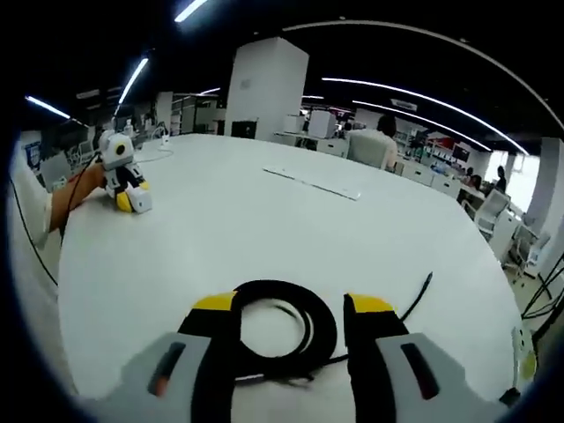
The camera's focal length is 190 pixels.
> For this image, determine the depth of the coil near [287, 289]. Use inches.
6.3 in
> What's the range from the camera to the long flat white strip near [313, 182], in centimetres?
50.6 cm
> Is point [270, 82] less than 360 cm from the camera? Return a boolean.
true
